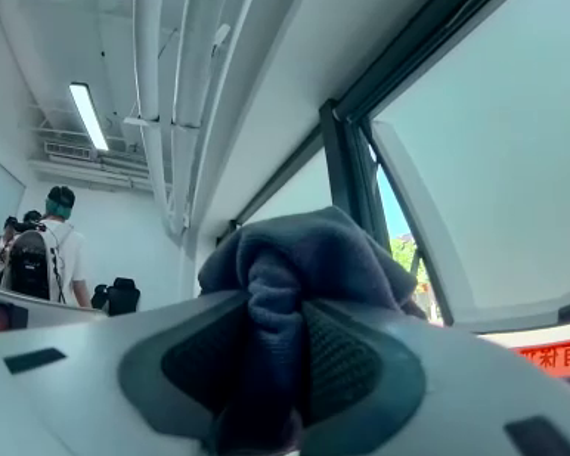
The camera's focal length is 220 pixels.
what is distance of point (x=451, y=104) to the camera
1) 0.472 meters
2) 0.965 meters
1
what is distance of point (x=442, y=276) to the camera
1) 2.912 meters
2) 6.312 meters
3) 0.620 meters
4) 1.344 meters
3
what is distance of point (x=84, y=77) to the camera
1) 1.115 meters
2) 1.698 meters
2
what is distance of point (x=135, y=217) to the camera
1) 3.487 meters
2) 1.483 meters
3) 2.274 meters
1
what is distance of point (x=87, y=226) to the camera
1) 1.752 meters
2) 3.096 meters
2
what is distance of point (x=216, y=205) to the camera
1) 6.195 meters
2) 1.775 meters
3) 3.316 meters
2
